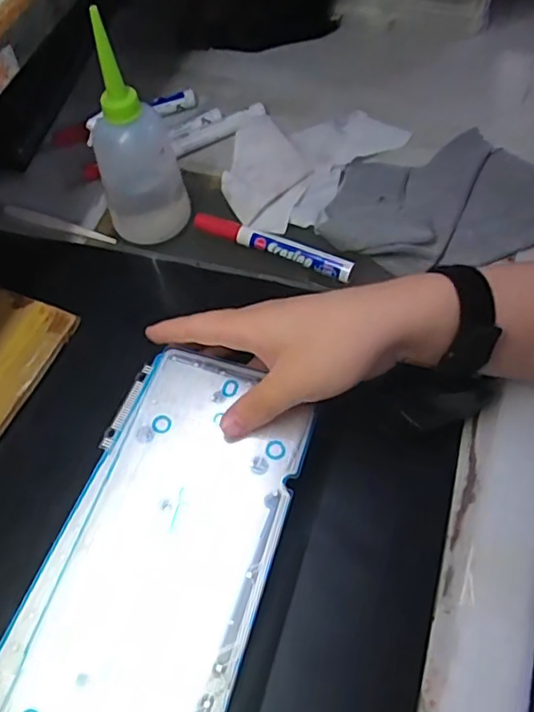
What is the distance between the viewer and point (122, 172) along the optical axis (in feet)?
1.501

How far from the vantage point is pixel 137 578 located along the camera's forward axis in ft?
1.065

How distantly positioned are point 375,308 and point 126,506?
183 millimetres

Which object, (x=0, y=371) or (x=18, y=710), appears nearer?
(x=18, y=710)

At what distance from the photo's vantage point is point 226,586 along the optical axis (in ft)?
1.058

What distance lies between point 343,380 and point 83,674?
20.8cm

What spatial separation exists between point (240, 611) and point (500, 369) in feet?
0.709

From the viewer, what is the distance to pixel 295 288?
0.485 metres

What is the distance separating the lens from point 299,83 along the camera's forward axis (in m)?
0.631

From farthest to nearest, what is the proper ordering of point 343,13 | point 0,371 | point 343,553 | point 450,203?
point 343,13, point 450,203, point 0,371, point 343,553

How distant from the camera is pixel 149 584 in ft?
1.060

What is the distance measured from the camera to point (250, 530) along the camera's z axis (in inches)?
13.31

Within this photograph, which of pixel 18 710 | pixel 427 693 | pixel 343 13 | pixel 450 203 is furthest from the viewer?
pixel 343 13

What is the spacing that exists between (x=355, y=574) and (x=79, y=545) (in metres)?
0.164

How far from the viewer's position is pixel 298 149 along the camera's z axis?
55.0cm

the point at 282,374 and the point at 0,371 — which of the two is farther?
the point at 0,371

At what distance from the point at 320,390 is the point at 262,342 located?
1.74 inches

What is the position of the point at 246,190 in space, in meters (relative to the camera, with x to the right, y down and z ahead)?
(-0.019, -0.143, 0.522)

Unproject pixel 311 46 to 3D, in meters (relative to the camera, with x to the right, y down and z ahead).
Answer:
(0.047, -0.337, 0.663)

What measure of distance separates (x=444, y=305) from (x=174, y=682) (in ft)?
0.803

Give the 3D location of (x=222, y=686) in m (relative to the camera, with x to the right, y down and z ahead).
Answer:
(-0.023, 0.166, 0.298)

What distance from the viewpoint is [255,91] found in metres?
0.620

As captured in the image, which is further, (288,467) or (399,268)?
(399,268)
